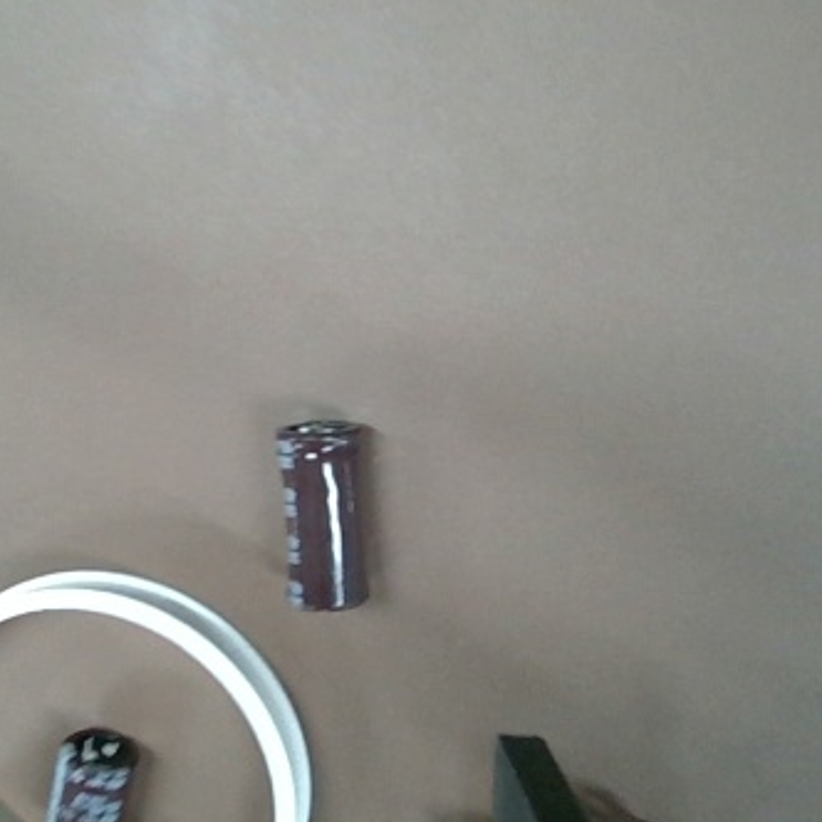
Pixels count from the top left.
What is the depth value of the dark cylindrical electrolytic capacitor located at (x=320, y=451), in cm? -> 31.8 cm.
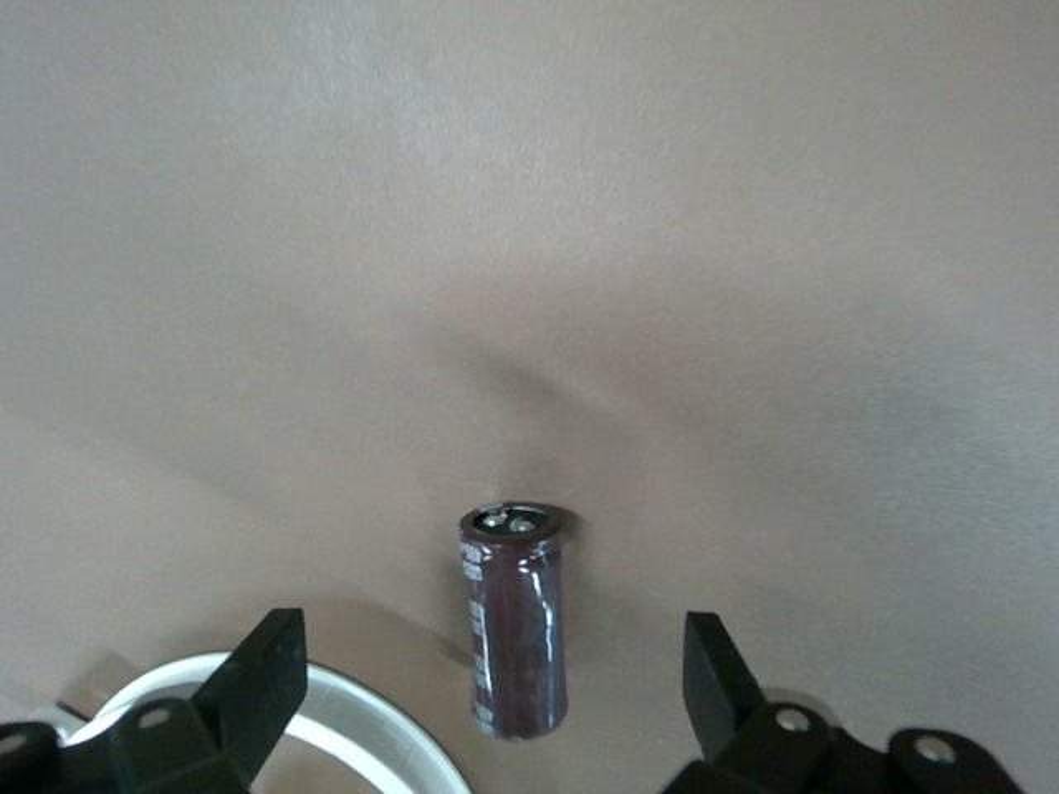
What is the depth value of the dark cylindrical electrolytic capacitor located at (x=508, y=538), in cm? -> 17.7 cm.
